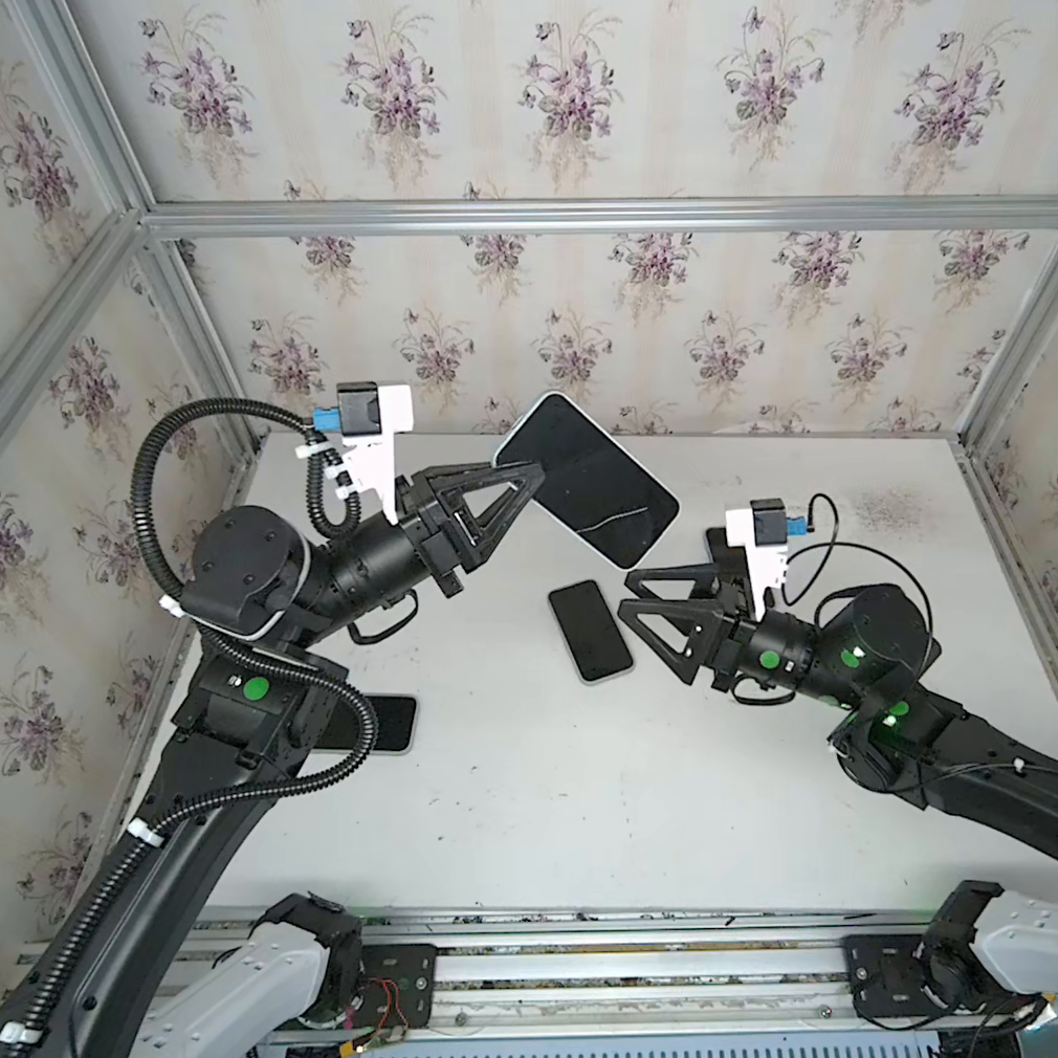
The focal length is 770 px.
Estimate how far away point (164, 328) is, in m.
1.049
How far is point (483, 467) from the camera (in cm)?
54.2
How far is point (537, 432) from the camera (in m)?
0.534
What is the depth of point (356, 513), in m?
0.512
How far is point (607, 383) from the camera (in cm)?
122.4
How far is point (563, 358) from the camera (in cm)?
119.6
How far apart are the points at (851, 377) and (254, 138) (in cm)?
91.4
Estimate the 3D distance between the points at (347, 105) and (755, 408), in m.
0.728
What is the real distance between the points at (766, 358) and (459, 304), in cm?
48.0
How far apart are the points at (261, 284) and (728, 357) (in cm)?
70.4
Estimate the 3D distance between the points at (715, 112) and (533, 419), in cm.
61.8
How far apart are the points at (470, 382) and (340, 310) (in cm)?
21.8
